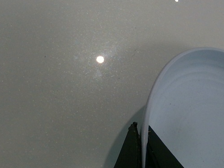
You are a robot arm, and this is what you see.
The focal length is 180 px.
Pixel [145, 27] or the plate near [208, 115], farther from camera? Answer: Pixel [145, 27]
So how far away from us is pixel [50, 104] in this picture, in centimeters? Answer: 14.1 centimeters
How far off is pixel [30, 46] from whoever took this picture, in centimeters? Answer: 15.5 centimeters
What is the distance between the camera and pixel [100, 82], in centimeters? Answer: 15.4 centimeters
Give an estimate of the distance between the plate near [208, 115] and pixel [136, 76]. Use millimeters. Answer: 68 millimeters
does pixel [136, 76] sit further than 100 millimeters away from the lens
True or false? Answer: True
